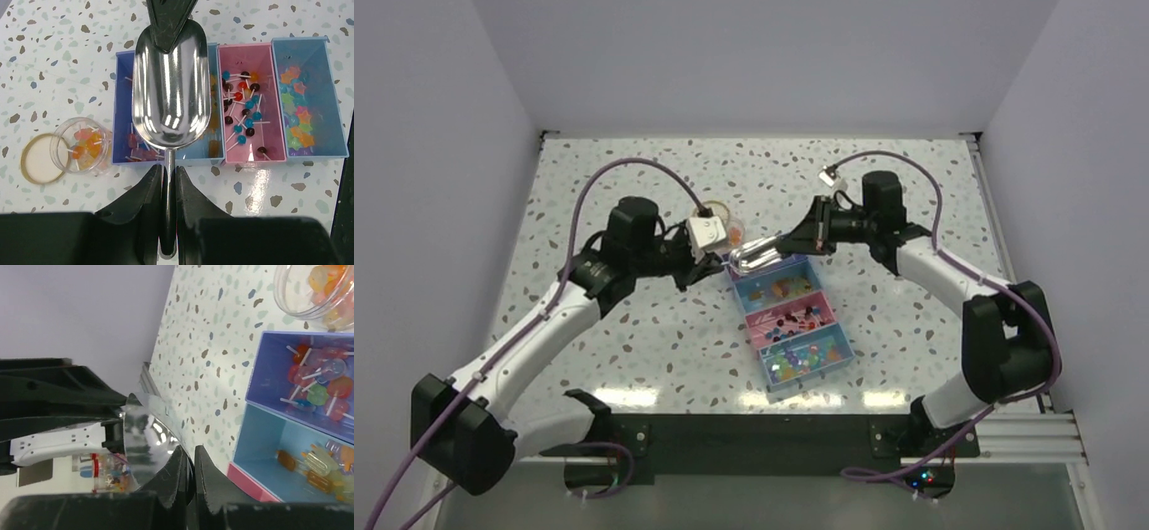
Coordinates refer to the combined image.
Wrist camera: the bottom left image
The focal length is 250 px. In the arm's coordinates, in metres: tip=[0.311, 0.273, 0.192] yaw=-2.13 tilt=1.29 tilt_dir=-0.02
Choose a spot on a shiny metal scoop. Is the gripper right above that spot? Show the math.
Shiny metal scoop: pixel (146, 434)
Spot straight below the gripper: (348, 446)
Error right in the image ≈ -0.029 m
Error up in the image ≈ 0.009 m
Image right, in the arm's axes = (cos(yaw), sin(yaw)) = (cos(-2.13), sin(-2.13)) = (-0.531, -0.848)
Image up, in the arm's axes = (-sin(yaw), cos(yaw)) = (0.848, -0.531)
Move = error right * image right + error up * image up = -0.029 * (-0.531, -0.848) + 0.009 * (0.848, -0.531) = (0.023, 0.020) m
New position = tip + move = (0.311, 0.273) + (0.023, 0.020) = (0.334, 0.293) m
Distance to move = sqrt(0.023^2 + 0.020^2) = 0.030 m
Lined up (within 0.02 m)? 0.030 >= 0.02, so no
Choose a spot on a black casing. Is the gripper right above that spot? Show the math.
Black casing: pixel (52, 396)
Spot straight below the gripper: (348, 446)
Error right in the image ≈ -0.118 m
Error up in the image ≈ 0.043 m
Image right, in the arm's axes = (cos(yaw), sin(yaw)) = (cos(-2.13), sin(-2.13)) = (-0.531, -0.848)
Image up, in the arm's axes = (-sin(yaw), cos(yaw)) = (0.848, -0.531)
Move = error right * image right + error up * image up = -0.118 * (-0.531, -0.848) + 0.043 * (0.848, -0.531) = (0.099, 0.077) m
New position = tip + move = (0.311, 0.273) + (0.099, 0.077) = (0.410, 0.350) m
Distance to move = sqrt(0.099^2 + 0.077^2) = 0.125 m
Lined up (within 0.02 m)? 0.125 >= 0.02, so no
